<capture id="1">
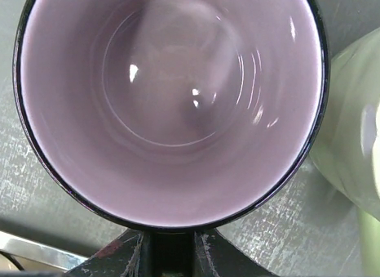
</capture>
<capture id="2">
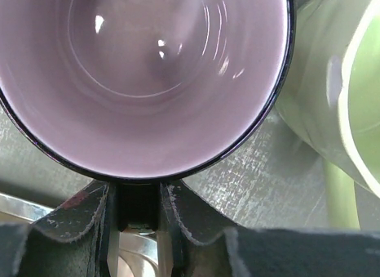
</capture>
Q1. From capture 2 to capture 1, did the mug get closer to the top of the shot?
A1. No.

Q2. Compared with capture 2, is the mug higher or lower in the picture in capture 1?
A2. Lower.

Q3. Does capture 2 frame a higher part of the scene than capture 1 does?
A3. No.

